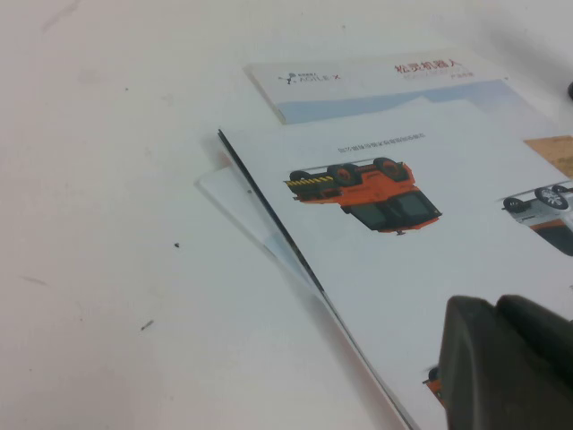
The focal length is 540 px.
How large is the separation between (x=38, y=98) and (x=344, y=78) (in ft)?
0.705

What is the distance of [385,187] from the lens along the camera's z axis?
32.9 cm

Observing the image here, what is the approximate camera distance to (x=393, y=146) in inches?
14.34

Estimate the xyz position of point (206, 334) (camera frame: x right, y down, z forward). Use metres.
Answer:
(-0.037, 0.052, 0.247)

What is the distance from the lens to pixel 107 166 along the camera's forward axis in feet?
1.016

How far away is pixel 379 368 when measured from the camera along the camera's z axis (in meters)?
0.241

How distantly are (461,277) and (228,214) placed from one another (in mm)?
128

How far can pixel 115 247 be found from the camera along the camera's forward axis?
27.3 centimetres

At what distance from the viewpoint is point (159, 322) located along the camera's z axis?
248 mm

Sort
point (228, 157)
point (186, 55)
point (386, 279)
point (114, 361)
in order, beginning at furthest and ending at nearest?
point (186, 55) > point (228, 157) > point (386, 279) > point (114, 361)

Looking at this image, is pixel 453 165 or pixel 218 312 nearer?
pixel 218 312

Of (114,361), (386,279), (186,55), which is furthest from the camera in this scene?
(186,55)

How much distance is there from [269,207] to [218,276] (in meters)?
0.053

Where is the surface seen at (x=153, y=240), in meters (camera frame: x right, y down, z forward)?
(-0.069, 0.010, 0.278)

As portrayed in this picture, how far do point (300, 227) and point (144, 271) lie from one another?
0.084 m

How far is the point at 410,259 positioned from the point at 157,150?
16.0 centimetres

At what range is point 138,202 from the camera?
294 mm

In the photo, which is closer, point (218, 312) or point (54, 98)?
point (218, 312)

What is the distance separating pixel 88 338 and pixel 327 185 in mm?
156

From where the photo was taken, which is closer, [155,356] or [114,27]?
[155,356]

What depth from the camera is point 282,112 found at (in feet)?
1.218

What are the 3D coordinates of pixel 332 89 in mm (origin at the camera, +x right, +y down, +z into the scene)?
(33, -98, 405)

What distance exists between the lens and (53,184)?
0.969ft
